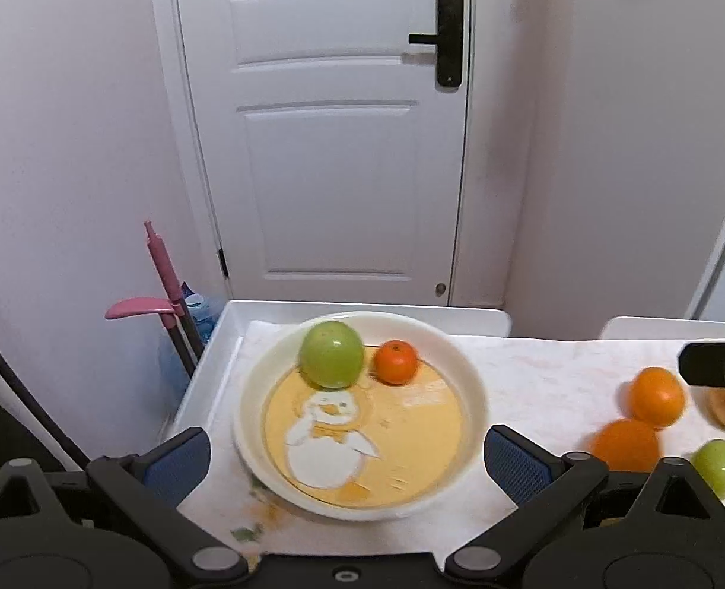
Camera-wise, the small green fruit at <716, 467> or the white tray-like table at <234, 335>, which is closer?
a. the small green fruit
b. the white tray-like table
a.

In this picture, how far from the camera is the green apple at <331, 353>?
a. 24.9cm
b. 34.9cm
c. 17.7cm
b.

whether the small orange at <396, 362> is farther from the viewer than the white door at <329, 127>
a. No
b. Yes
a.

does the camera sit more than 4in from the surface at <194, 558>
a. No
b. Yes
a.

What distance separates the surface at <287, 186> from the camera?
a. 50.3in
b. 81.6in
a.

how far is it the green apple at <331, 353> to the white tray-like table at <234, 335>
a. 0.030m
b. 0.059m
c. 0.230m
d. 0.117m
d.

